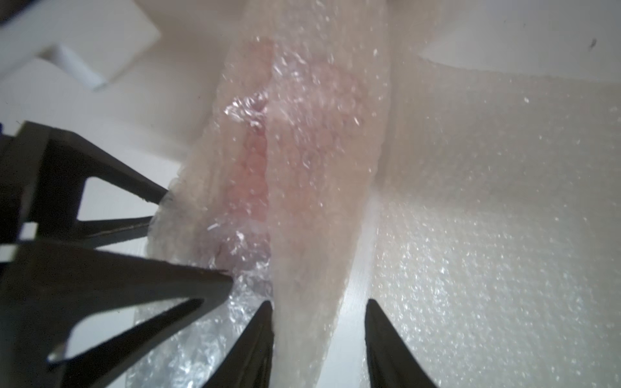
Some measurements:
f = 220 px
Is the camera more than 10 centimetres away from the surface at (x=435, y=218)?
yes
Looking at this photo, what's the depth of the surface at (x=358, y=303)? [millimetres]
around 210 millimetres
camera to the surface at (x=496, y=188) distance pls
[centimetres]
around 19.8 centimetres
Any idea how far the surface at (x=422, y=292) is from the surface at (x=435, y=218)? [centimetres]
around 6.7 centimetres
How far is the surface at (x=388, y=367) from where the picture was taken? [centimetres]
around 6.6 centimetres
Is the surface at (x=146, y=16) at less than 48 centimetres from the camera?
yes
